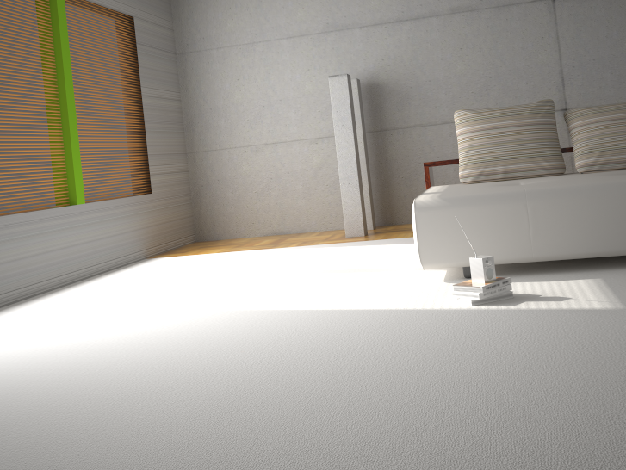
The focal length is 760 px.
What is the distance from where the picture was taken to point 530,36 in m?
8.17

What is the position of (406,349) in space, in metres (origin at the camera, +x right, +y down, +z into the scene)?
(0.39, 0.47, 3.26)

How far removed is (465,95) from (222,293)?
438cm

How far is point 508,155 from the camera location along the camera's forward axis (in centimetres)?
578

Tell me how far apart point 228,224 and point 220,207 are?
23 centimetres

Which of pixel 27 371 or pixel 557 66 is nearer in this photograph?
pixel 27 371

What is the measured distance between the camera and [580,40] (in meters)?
8.07

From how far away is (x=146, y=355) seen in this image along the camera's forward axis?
144 inches

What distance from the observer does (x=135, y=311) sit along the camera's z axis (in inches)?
193

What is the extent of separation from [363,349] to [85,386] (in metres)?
1.17

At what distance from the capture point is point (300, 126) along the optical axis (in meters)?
8.89

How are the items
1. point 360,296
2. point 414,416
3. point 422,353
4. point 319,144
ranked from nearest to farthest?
point 414,416, point 422,353, point 360,296, point 319,144

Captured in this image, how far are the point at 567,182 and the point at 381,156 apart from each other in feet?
13.4

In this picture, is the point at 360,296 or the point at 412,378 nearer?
the point at 412,378

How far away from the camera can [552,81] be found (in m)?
8.19

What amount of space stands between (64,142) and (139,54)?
184cm

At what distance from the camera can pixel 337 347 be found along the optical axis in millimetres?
3419

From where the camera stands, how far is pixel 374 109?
8.66 meters

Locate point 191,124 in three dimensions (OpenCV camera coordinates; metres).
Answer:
(-1.48, -1.35, 9.18)

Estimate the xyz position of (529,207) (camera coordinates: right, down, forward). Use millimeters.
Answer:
(1291, -163, 4547)

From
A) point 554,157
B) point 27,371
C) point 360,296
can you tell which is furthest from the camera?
point 554,157

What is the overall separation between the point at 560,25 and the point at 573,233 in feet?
14.4

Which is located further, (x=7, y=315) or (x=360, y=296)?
(x=7, y=315)
